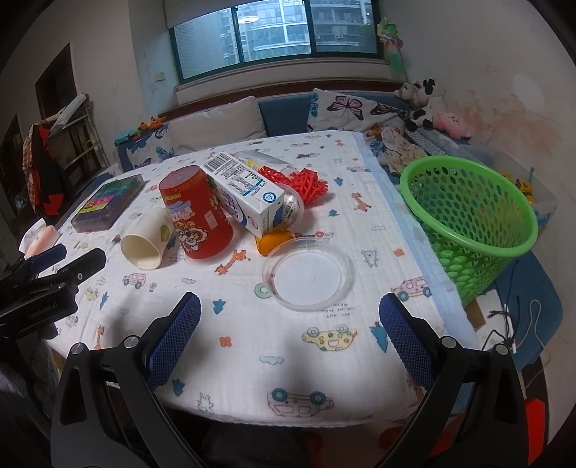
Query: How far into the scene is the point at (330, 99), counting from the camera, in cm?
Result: Around 110.3 cm
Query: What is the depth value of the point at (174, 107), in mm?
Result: Around 1532 mm
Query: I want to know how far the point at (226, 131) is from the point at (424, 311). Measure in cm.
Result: Around 127.8 cm
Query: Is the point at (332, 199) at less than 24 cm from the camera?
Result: No
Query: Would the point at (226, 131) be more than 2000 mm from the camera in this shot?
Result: No
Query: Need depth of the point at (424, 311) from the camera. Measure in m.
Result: Around 0.187 m
